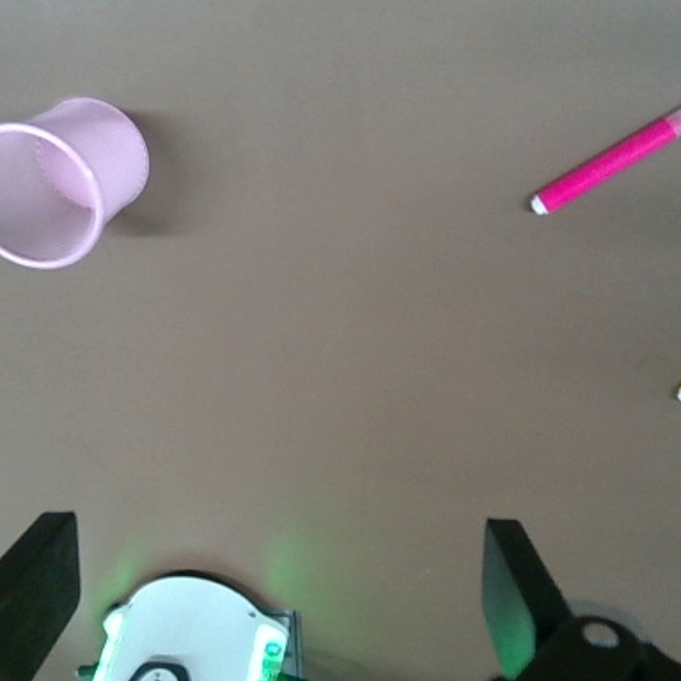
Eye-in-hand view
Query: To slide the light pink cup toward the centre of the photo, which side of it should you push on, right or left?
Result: left
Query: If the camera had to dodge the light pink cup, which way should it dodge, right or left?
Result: right
